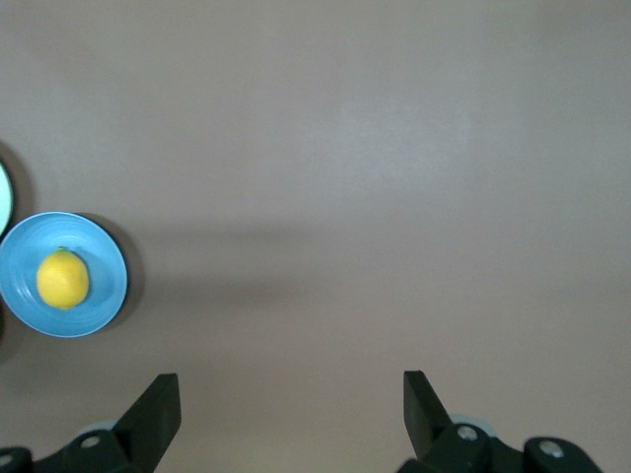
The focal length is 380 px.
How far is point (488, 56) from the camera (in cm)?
55.4
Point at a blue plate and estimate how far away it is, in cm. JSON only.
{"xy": [37, 236], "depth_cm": 58.4}
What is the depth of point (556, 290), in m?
0.600
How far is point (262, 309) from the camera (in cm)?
60.9
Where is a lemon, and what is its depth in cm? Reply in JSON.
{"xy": [62, 273], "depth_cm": 54.4}
